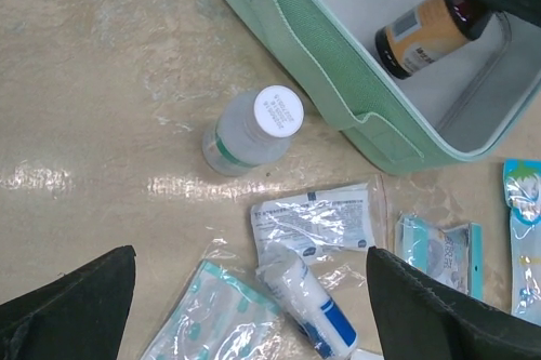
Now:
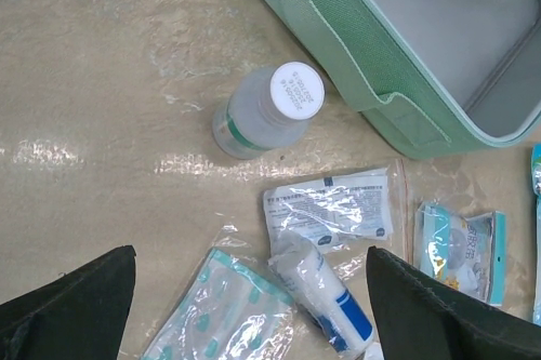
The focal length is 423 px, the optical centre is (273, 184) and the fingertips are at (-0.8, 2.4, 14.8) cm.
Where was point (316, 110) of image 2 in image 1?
[296, 129]
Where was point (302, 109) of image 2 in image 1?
[283, 128]
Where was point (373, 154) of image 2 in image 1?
[354, 170]
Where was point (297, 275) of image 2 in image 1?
[283, 283]
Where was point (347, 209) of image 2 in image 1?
[330, 222]
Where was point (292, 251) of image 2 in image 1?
[278, 261]
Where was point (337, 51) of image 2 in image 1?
[316, 75]
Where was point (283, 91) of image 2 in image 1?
[266, 111]
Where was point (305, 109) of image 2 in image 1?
[286, 128]
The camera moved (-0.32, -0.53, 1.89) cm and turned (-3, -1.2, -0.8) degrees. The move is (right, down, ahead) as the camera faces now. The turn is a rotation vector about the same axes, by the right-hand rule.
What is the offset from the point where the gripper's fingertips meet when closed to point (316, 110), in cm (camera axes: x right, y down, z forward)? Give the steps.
Match in image 1: (296, 129)
Lens distortion: small
With the camera's turn undone = (296, 129) rotated by (3, 1.2, 0.8) degrees = (306, 107)
Shift in x = 306 - 316 = -10 px
Pixels from centre = 306 - 273 = 33 px
Depth = (focal length * move right - pixels from centre * move ahead) / shift = (423 * (-0.32) - 33 * 1.89) / (-10) = (-135.36 - 62.37) / (-10) = -197.73 / (-10) = 19.8 cm
Right of the camera = (x - centre x) * depth / focal length = (316 - 273) * 19.8 / 423 = 2.0 cm
Down from the camera = (y - centre y) * depth / focal length = (110 - 184) * 19.8 / 423 = -3.5 cm
Offset = (right, down, depth) - fingertips = (2.0, -3.5, 19.8) - (-0.8, 2.4, 14.8) = (2.8, -5.9, 5.0) cm
Between the fingers? no
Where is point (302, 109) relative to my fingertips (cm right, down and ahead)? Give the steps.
Match in image 1: (283, 128)
Lens distortion: small
With the camera's turn undone = (283, 128) rotated by (3, 1.2, 0.8) degrees = (293, 105)
Shift in x = 293 - 302 = -9 px, too small to triangulate
Depth by eye: about 20.3 cm
Right of the camera = (x - centre x) * depth / focal length = (302 - 273) * 20.3 / 423 = 1.4 cm
Down from the camera = (y - centre y) * depth / focal length = (109 - 184) * 20.3 / 423 = -3.6 cm
Offset = (right, down, depth) - fingertips = (1.4, -3.6, 20.3) - (-0.8, 2.4, 14.8) = (2.2, -6.0, 5.5) cm
Between the fingers? no
